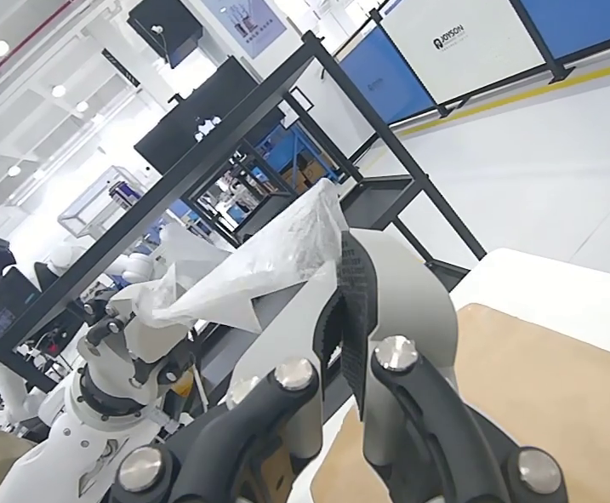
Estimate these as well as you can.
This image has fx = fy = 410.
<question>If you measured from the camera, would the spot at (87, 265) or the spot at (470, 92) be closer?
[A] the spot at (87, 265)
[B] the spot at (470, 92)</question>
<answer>A</answer>
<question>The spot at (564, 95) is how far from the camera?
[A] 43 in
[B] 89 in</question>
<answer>B</answer>
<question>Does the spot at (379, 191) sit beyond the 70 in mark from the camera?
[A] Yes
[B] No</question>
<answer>B</answer>
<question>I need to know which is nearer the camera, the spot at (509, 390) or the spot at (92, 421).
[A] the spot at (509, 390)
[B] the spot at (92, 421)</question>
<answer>A</answer>
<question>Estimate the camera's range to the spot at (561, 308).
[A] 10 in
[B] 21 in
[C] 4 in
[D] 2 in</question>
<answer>B</answer>
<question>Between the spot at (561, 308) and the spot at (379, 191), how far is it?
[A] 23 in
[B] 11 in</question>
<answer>A</answer>
